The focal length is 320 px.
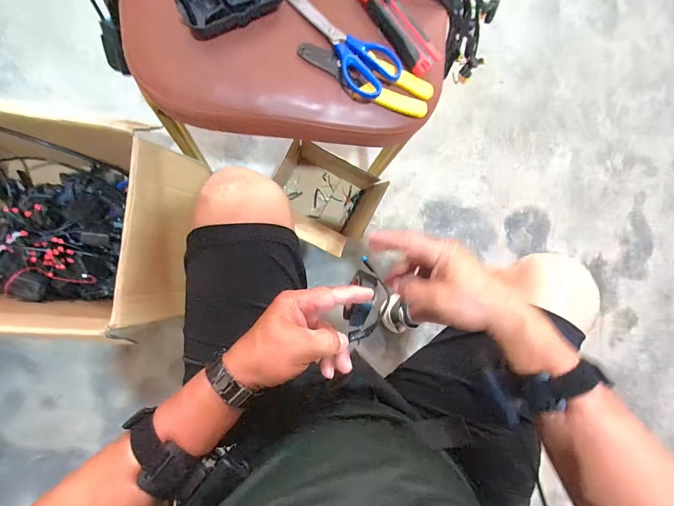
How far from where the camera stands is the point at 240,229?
32.7 centimetres

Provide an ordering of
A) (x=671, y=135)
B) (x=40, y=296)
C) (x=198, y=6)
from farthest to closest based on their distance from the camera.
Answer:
(x=671, y=135), (x=40, y=296), (x=198, y=6)

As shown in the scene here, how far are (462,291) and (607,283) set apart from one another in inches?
36.35

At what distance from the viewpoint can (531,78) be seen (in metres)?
0.918

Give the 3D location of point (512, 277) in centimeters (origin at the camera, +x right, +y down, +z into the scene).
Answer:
(24.2, 3.4, 43.9)

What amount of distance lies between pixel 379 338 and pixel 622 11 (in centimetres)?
120.5

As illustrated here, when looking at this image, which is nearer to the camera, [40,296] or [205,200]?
[205,200]

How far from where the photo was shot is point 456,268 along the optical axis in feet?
0.999

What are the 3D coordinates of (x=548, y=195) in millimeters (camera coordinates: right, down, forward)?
(595, -163, 897)

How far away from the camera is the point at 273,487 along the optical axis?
0.829 ft

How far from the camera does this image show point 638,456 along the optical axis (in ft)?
0.796

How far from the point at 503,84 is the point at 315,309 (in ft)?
3.076

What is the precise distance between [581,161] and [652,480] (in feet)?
3.109

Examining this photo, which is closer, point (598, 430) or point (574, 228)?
point (598, 430)

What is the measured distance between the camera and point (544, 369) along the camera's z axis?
10.88 inches

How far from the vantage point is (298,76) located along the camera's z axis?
0.384 meters

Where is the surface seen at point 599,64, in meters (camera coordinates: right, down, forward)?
(0.781, -0.561, 0.947)

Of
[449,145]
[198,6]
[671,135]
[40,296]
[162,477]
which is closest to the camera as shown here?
[162,477]

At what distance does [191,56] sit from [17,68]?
67.2cm

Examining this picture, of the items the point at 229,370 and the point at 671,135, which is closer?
the point at 229,370

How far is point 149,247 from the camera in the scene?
1.676ft

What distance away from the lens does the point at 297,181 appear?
810mm

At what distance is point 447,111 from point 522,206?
13.39 inches
